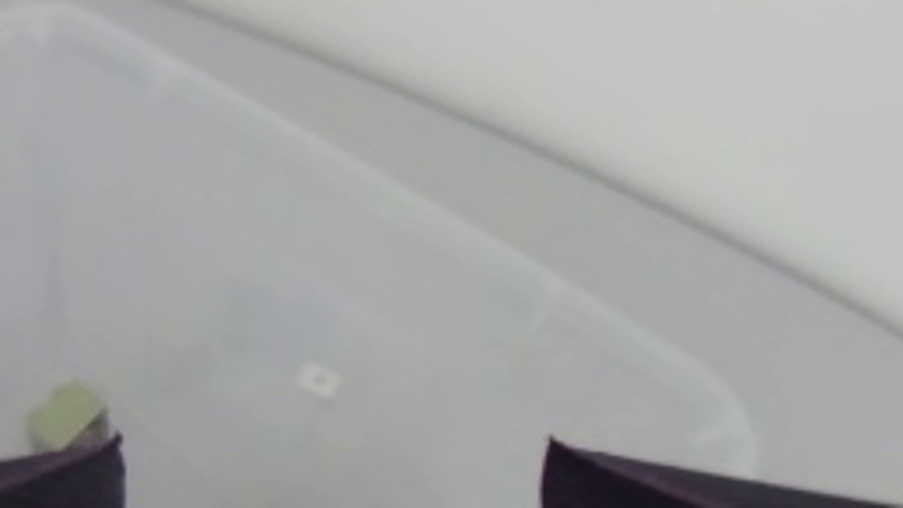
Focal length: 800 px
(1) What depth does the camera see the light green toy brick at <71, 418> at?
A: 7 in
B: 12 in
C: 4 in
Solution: B: 12 in
